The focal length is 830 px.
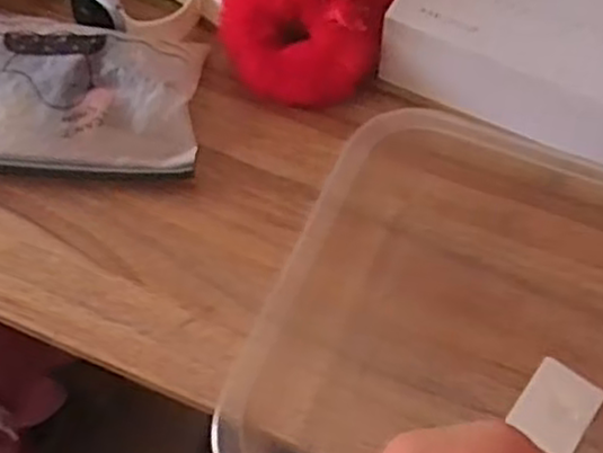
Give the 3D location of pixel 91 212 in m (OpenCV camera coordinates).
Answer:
(-0.105, -0.007, 0.412)

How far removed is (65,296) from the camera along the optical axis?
15.52 inches

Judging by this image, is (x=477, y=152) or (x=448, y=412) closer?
(x=448, y=412)

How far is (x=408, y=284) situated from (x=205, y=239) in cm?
10.2

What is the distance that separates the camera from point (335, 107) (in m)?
0.451

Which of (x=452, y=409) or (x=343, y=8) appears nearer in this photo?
(x=452, y=409)

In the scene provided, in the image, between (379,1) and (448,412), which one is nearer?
(448,412)

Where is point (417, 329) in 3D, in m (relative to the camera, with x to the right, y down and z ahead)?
(0.054, 0.048, 0.387)

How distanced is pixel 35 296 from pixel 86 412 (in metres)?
0.736

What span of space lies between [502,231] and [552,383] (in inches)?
3.04

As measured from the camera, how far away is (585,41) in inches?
16.11

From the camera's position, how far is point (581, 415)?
36.2 centimetres

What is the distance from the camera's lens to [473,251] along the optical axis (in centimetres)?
39.9

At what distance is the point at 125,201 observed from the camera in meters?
0.416

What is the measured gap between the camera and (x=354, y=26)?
424 millimetres

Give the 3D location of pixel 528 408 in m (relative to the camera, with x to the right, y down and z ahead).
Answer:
(0.099, 0.080, 0.362)

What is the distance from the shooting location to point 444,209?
41.0cm

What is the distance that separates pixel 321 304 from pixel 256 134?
104 mm

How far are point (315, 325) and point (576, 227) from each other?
0.445 ft

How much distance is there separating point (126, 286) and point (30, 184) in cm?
7.8

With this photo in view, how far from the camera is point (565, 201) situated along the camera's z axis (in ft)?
1.335
